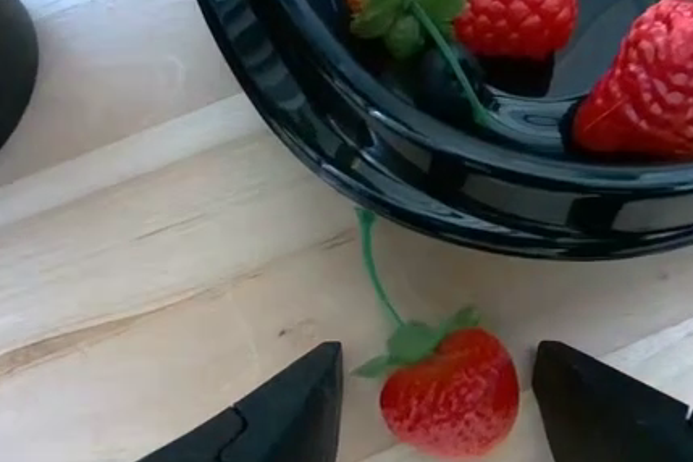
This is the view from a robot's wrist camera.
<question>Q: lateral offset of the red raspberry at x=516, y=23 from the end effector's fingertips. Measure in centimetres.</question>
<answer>2.0cm right</answer>
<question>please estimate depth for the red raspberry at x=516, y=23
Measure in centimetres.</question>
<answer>11.5cm</answer>
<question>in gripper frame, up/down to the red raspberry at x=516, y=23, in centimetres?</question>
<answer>6.8cm up</answer>
